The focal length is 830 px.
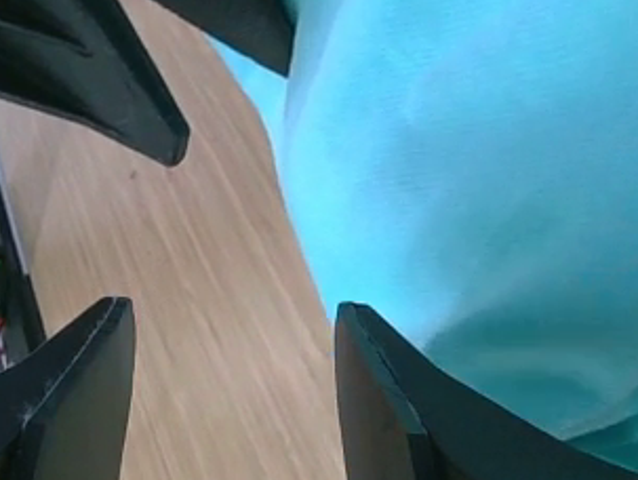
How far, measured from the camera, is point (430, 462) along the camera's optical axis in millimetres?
79

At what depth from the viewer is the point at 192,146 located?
0.378m

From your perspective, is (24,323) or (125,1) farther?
(24,323)

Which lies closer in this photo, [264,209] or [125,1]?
[264,209]

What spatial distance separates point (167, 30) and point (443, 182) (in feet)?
0.852

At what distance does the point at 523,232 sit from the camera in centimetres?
16.5

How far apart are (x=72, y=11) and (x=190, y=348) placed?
0.217m

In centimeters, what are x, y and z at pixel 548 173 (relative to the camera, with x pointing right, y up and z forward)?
(4.2, 1.2, 15.7)

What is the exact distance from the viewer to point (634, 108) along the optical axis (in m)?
0.142

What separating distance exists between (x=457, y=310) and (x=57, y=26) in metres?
0.123

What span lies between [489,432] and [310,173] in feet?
0.419

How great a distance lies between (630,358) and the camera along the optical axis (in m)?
0.166

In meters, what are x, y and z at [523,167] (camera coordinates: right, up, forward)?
(0.039, 0.014, 0.161)

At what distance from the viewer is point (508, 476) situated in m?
0.071

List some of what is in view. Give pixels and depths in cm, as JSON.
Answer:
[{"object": "shirt", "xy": [580, 68], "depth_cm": 14.8}]

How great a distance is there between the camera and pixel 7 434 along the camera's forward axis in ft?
0.265

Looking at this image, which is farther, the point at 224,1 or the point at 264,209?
the point at 264,209

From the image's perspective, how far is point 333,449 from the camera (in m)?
0.289
